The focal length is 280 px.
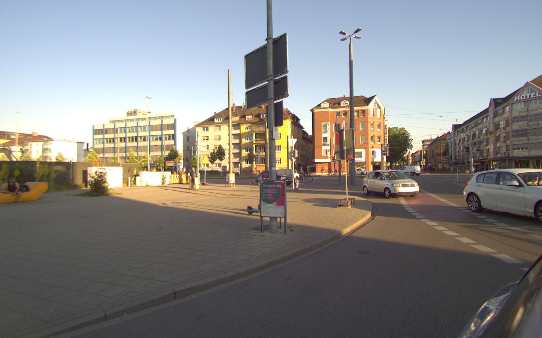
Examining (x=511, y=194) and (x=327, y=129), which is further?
(x=327, y=129)

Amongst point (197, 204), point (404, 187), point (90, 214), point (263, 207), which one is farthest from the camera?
point (404, 187)

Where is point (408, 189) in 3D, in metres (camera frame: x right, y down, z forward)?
(7.36, 1.18, 14.68)

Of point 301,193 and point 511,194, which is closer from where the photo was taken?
point 511,194

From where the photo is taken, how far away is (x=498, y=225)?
23.5 ft

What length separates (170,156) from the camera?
51488mm

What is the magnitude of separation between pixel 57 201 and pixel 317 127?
213 ft

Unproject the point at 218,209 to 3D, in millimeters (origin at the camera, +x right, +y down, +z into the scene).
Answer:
(-1946, 1660, 11140)

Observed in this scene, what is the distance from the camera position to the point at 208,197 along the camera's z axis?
1699cm

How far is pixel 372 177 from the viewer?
1689cm

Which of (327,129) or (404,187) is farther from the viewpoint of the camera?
(327,129)

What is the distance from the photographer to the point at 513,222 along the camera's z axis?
752 cm

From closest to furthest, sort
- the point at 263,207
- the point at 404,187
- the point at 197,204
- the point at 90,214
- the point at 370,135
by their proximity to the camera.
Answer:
the point at 263,207 → the point at 90,214 → the point at 197,204 → the point at 404,187 → the point at 370,135

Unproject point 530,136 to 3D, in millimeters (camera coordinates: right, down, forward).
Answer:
(57158, -6113, 60869)

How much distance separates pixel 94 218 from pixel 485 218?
1222 centimetres

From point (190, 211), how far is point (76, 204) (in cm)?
631

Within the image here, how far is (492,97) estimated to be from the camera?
2985 inches

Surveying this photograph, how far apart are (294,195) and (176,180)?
19.8 m

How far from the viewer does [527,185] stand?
7825 millimetres

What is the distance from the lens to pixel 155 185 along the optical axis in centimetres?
2622

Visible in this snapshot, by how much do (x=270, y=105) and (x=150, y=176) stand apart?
1002 inches

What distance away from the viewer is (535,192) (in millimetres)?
7489

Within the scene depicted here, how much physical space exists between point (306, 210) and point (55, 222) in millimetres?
8265
